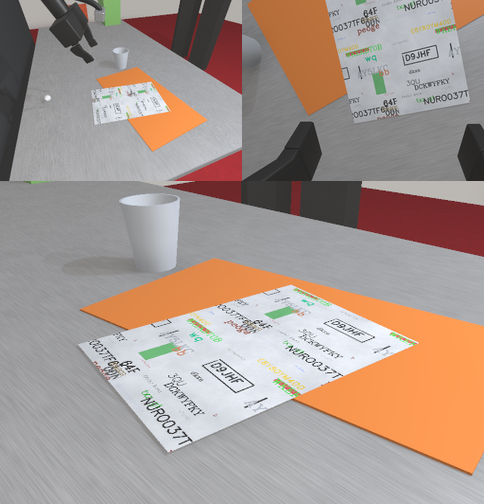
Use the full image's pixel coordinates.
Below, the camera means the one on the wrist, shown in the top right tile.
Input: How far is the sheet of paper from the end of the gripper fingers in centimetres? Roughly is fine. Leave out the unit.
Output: 25
